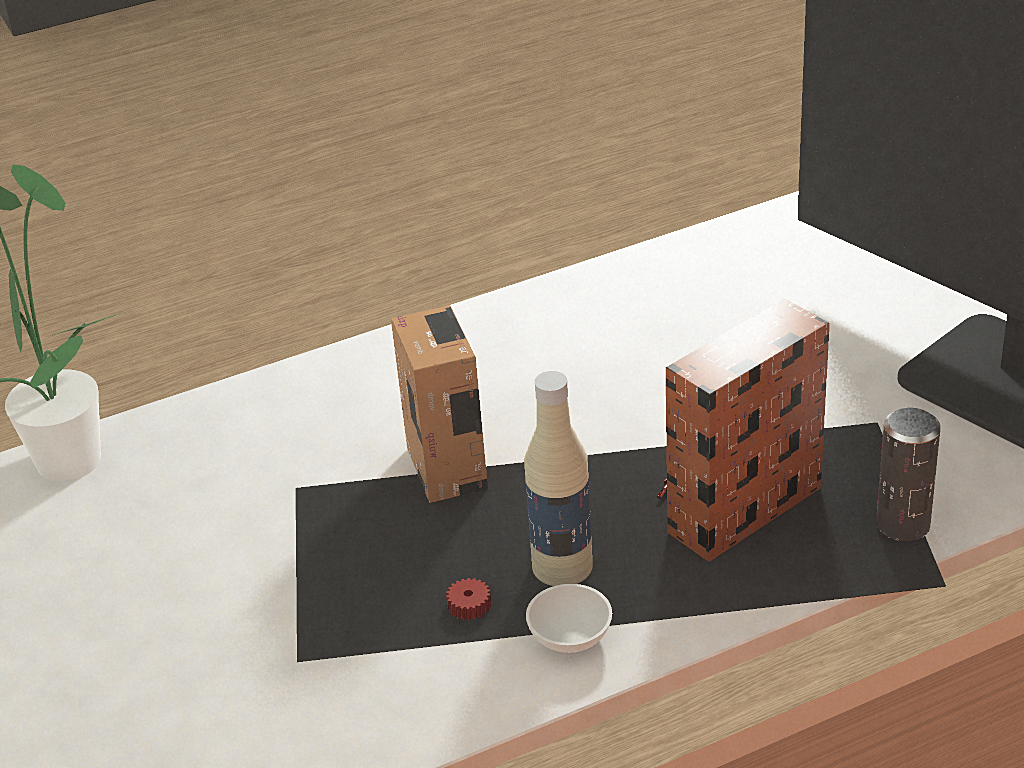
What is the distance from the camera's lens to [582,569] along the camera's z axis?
5.828 ft

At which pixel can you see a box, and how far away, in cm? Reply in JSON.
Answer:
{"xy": [745, 427], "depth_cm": 172.9}

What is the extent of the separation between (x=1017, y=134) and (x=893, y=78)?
6.02 inches

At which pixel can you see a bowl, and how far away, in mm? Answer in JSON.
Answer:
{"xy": [569, 617], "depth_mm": 1740}

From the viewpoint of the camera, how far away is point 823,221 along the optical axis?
207.8 cm

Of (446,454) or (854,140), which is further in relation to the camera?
(854,140)

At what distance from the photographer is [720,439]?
1.710 meters

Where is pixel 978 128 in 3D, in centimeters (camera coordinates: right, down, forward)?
(47.3, -25.9, 184.9)

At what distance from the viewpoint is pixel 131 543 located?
73.65 inches

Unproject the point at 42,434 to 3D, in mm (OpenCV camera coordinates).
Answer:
(-490, 53, 1901)

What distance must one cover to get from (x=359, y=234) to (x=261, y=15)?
1.127m

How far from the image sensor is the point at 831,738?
4.220 ft

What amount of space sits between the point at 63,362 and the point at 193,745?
419mm

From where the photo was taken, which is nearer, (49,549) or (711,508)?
(711,508)

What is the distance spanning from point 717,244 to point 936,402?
0.395 m

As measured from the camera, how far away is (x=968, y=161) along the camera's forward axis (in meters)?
1.879

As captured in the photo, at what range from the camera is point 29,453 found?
1943 mm

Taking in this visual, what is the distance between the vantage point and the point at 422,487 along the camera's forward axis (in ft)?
6.270

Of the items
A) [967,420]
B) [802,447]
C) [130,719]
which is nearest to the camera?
[130,719]
